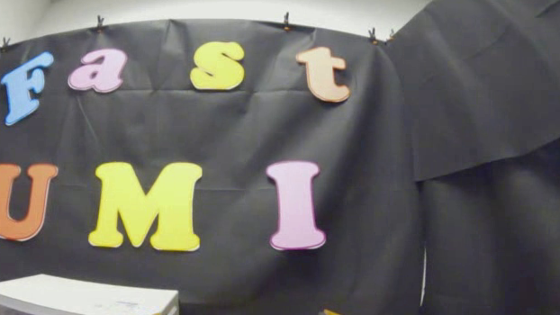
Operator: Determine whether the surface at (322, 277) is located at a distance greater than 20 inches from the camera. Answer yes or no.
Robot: yes
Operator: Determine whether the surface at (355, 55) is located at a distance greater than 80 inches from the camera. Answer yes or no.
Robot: no
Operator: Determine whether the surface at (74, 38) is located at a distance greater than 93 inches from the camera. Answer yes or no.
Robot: no
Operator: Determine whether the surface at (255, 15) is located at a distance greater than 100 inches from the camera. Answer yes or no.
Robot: no
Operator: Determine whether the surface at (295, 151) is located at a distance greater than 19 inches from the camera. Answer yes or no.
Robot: yes
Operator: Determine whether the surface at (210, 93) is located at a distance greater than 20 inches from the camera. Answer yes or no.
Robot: yes
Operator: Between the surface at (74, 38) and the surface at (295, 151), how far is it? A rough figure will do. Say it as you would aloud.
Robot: forty-eight inches
